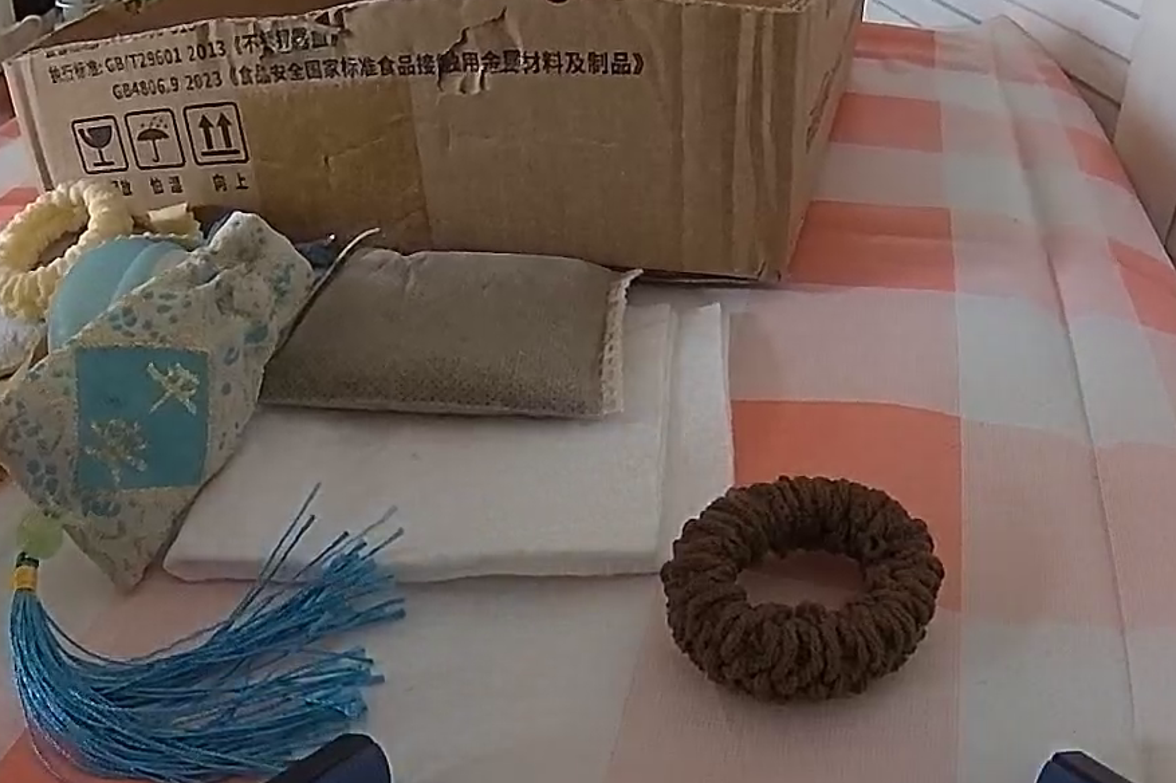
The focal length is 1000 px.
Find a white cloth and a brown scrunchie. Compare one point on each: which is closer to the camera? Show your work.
White cloth: pixel (478, 496), depth: about 19.5 cm
Brown scrunchie: pixel (760, 648), depth: about 15.6 cm
Depths: 15.6 < 19.5
Answer: brown scrunchie
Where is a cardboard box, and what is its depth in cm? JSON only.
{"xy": [582, 79], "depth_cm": 22.6}
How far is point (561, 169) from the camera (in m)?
0.243
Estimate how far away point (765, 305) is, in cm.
25.4
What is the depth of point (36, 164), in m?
0.261
